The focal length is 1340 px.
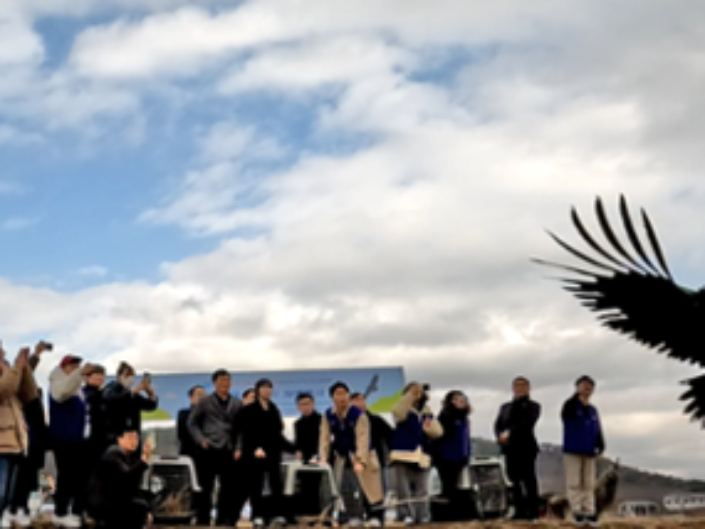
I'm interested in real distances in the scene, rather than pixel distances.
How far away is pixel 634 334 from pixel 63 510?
7591 mm

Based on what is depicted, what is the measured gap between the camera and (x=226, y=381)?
52.8 ft

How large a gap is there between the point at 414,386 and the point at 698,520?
3.95 meters

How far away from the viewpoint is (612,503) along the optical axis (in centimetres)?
2190

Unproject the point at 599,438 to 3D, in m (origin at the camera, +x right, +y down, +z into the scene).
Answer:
(3.03, 2.14, 16.31)

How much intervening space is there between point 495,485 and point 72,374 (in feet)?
22.8

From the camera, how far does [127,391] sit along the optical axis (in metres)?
14.9

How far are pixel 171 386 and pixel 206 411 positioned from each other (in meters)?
13.3

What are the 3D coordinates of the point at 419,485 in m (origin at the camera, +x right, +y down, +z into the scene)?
(0.86, 2.82, 17.09)

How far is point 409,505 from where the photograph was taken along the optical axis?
17087 millimetres

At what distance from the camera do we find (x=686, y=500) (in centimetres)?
2225

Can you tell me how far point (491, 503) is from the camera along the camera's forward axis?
1831 centimetres

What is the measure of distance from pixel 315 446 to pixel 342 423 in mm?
489

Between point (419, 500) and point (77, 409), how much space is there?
15.4 ft

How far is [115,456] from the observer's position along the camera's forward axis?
476 inches

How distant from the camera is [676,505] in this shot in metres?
21.7

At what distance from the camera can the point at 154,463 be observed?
1655cm

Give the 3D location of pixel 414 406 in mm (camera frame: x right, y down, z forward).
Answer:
(796, 1821, 17162)
